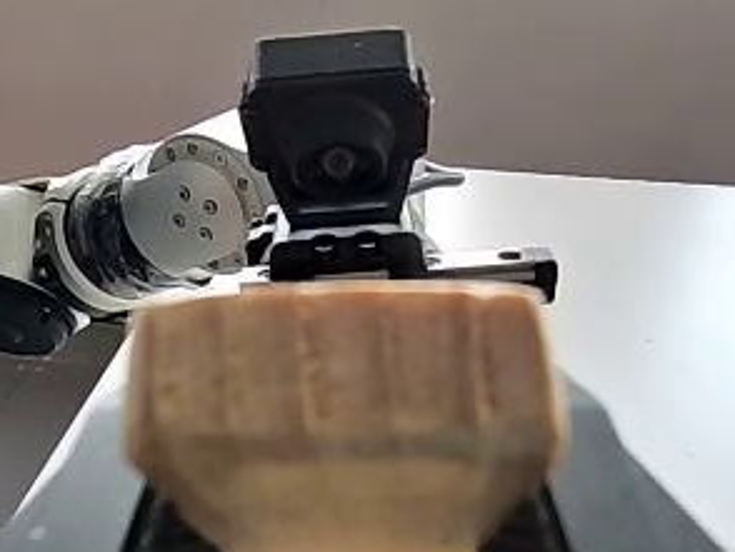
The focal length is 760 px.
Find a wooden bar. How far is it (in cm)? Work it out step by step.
Position in the image: (346, 420)
Edges: (128, 448), (558, 448)
Span in pixels = 558 − 128 = 430 px
True span ≈ 3.6 cm
Depth = focal length × true span ÷ span in pixels = 760 × 3.6 ÷ 430 = 6.4 cm
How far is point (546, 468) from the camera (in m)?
0.068
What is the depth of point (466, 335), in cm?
6.2
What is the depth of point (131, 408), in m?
0.063
